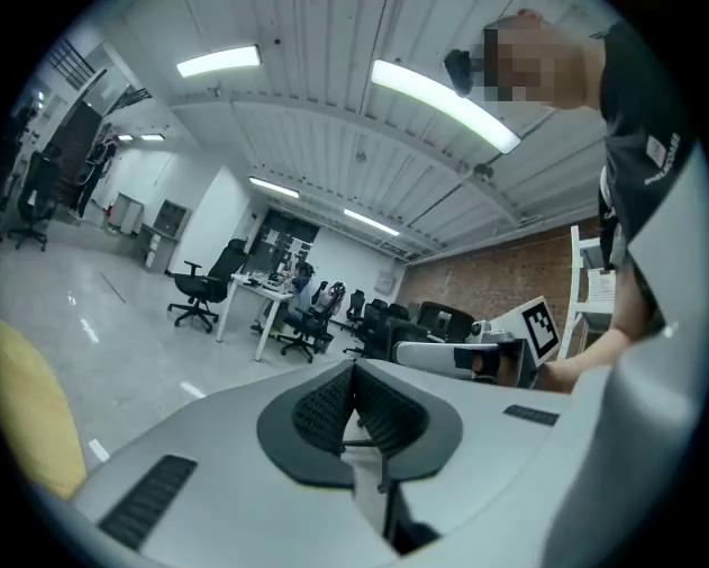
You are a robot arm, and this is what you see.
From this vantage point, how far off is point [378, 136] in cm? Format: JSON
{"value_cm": 139}
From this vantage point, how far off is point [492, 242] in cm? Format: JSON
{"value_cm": 204}
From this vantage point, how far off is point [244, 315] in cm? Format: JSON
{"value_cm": 238}
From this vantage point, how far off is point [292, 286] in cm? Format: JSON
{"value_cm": 188}
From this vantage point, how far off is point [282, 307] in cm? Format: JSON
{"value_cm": 194}
